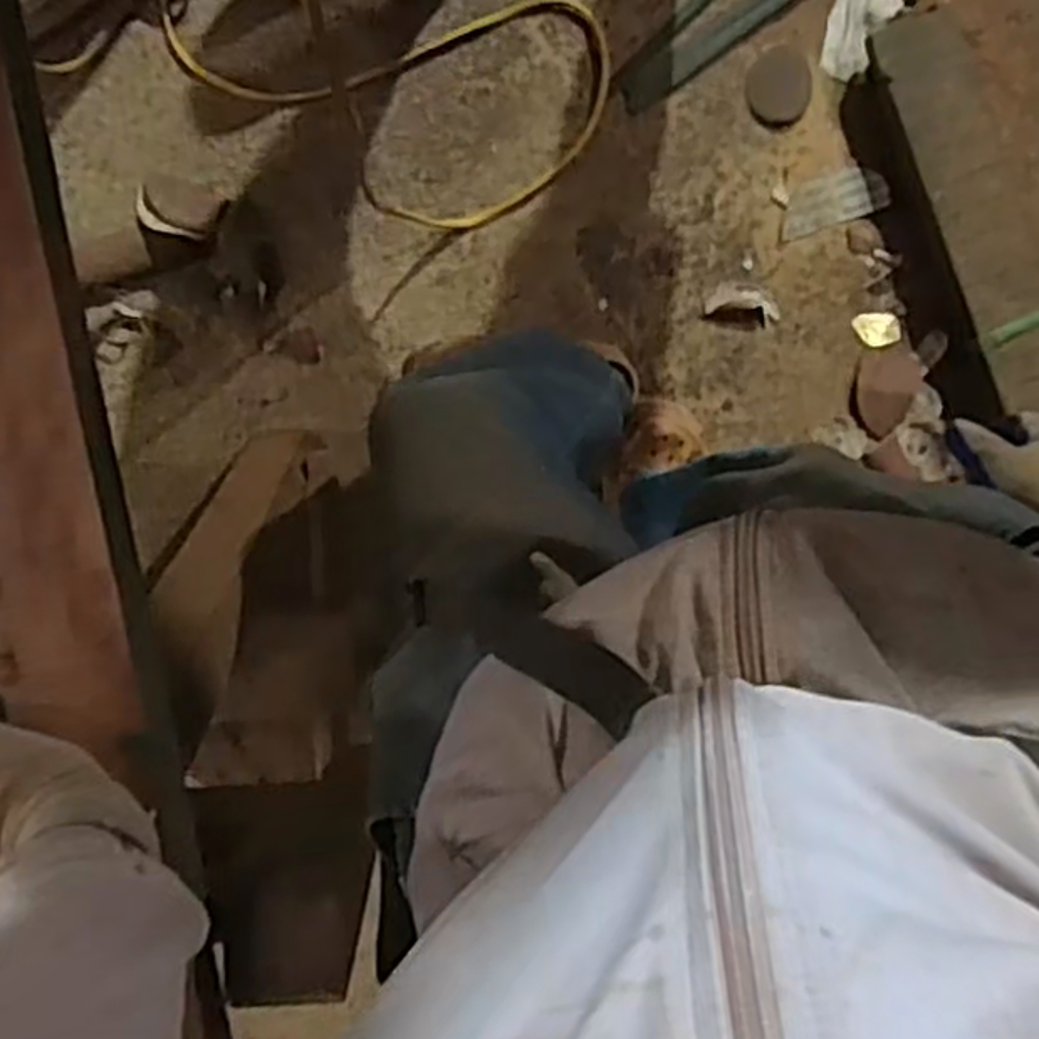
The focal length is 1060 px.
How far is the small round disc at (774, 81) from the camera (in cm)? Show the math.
Opposite edges: (781, 43), (781, 130)
Physical span ≈ 10.1 cm
Apparent span = 130 - 43 = 87 px
Distance from the camera = focal length * physical span / apparent span = 1060 * 10.1 / 87 = 123.1 cm
